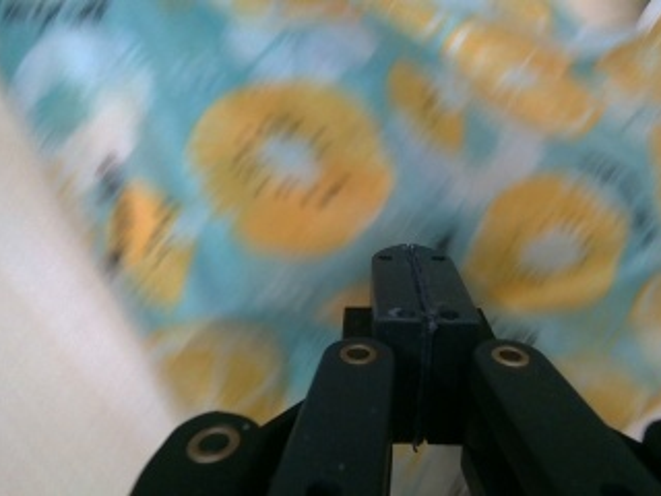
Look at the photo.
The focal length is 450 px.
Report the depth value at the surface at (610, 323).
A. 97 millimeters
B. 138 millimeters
B.
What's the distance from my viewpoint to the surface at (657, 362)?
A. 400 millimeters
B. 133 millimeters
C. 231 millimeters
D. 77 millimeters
B.
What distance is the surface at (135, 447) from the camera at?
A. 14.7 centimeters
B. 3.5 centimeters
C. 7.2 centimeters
A.
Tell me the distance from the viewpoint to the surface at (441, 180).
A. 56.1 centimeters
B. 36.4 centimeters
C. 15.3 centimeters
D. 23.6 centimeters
C.
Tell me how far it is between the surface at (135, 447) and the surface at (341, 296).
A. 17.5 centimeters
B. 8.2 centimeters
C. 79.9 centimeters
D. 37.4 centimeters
B.
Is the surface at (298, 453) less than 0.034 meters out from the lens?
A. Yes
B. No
B.
